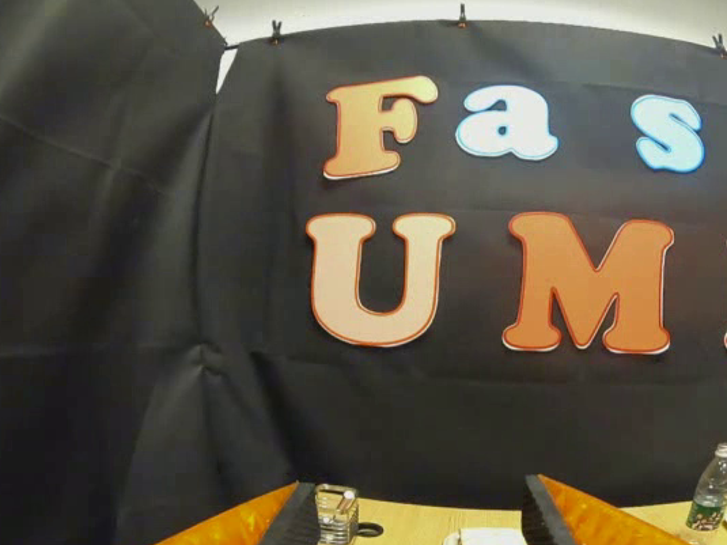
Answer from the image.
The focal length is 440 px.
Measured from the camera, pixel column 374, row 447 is 843 mm away.
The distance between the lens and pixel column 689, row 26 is 870 mm.
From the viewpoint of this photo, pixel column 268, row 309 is 966 mm away.
